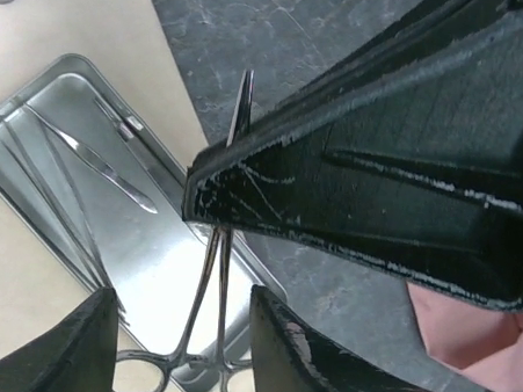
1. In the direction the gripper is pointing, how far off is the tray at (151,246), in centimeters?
Approximately 11.6 cm.
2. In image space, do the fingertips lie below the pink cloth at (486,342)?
No.
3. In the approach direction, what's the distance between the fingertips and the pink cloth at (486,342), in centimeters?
Approximately 9.1 cm.
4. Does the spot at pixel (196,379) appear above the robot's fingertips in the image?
No.
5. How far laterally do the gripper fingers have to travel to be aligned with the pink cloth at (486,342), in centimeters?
22.2 cm to the right.
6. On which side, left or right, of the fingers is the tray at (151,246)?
Left.
